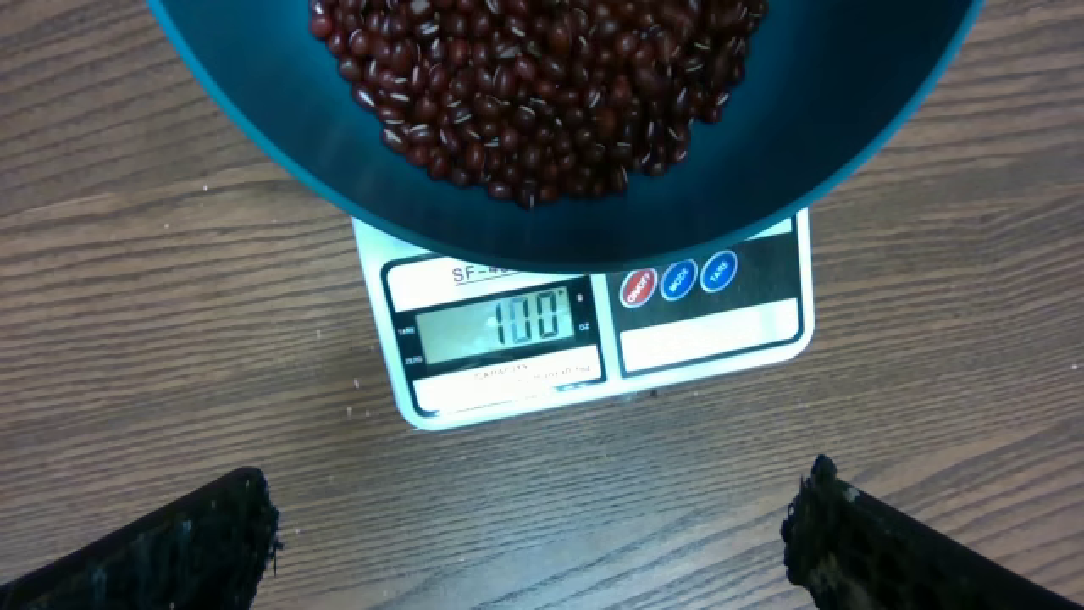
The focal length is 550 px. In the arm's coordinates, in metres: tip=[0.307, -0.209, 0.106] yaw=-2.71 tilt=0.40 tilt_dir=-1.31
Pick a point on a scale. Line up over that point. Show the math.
Scale: pixel (510, 344)
Spot straight below the gripper: (520, 384)
Gap right in the image ≈ -0.003 m
Gap up in the image ≈ 0.015 m
Image right, in the arm's axes = (cos(yaw), sin(yaw)) = (cos(-2.71), sin(-2.71)) = (-0.908, -0.418)
Image up, in the arm's axes = (-sin(yaw), cos(yaw)) = (0.418, -0.908)
Move = gap right × image right + gap up × image up = -0.003 × (-0.908, -0.418) + 0.015 × (0.418, -0.908) = (0.009, -0.012) m
Target = tip + move = (0.307, -0.209) + (0.009, -0.012) = (0.316, -0.221) m
Length of the move = √(0.009² + (-0.012)²) = 0.015 m
Lined up already (within 0.02 m)? 0.015 < 0.02, so yes
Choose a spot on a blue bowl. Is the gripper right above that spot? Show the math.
Blue bowl: pixel (849, 56)
Spot straight below the gripper: (520, 384)
Gap right in the image ≈ 0.073 m
Gap up in the image ≈ 0.092 m
Image right, in the arm's axes = (cos(yaw), sin(yaw)) = (cos(-2.71), sin(-2.71)) = (-0.908, -0.418)
Image up, in the arm's axes = (-sin(yaw), cos(yaw)) = (0.418, -0.908)
Move = gap right × image right + gap up × image up = 0.073 × (-0.908, -0.418) + 0.092 × (0.418, -0.908) = (-0.028, -0.114) m
Target = tip + move = (0.307, -0.209) + (-0.028, -0.114) = (0.279, -0.323) m
Length of the move = √((-0.028)² + (-0.114)²) = 0.117 m
Lined up (within 0.02 m)? 0.117 ≥ 0.02, so no
